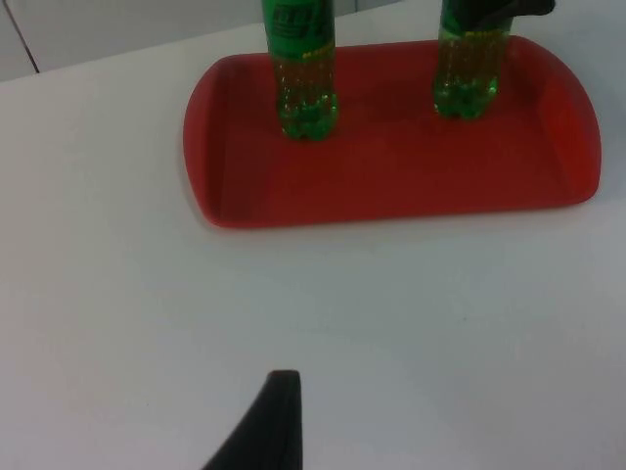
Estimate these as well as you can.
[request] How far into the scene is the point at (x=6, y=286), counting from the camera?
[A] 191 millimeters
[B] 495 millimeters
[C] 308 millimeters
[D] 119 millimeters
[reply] B
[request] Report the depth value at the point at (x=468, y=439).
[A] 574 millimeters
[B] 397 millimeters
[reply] B
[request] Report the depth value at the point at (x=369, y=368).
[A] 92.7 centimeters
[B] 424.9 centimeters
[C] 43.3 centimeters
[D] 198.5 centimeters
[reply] C
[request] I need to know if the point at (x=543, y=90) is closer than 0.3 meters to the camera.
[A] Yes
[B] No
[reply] B
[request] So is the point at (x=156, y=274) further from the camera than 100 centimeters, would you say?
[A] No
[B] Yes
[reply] A
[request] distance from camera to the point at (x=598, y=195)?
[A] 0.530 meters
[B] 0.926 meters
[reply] A
